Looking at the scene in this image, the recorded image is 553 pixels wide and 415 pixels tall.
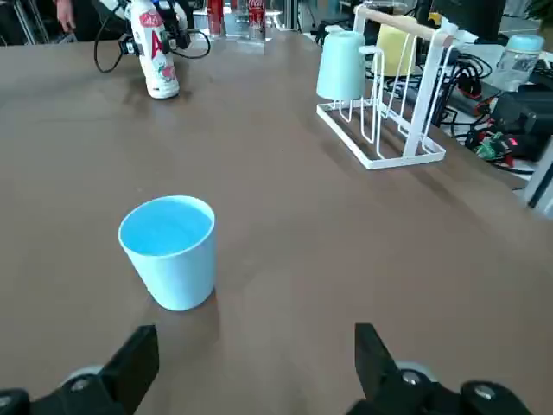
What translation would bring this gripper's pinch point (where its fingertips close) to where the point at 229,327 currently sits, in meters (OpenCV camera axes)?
(-0.034, 0.049, 0.136)

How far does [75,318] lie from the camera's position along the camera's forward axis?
298 mm

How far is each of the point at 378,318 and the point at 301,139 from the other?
350mm

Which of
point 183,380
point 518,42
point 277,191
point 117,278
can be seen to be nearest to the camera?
point 183,380

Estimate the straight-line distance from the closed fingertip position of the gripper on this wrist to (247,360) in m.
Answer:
0.13

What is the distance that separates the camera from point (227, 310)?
11.96 inches

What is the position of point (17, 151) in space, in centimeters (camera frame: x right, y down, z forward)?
(-42.3, -9.3, 54.0)

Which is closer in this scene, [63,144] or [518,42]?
[63,144]

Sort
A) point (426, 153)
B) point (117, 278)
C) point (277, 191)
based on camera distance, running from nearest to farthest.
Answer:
point (117, 278) → point (277, 191) → point (426, 153)

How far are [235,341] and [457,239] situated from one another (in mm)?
267

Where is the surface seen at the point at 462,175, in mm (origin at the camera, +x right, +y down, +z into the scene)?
(266, -48, 479)

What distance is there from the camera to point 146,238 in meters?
0.29

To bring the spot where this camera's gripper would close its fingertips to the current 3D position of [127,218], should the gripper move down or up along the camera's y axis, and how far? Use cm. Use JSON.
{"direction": "up", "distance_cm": 4.7}

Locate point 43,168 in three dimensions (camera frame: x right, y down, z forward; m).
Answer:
(-0.353, -0.062, 0.501)

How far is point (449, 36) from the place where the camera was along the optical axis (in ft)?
1.21

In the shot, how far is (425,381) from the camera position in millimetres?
94

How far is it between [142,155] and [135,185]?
8.8cm

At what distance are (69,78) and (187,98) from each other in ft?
1.20

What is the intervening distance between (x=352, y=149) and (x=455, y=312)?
29.6cm

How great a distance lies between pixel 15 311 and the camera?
30.4 centimetres

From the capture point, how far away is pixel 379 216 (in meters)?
0.41

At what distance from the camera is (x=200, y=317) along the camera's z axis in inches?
11.73

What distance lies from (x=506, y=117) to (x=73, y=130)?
0.78 metres

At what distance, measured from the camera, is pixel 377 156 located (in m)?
0.50

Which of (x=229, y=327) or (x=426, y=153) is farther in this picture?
(x=426, y=153)

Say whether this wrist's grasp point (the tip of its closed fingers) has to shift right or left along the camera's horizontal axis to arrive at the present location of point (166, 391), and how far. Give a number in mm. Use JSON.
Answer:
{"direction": "left", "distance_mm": 75}

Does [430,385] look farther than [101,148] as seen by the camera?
No
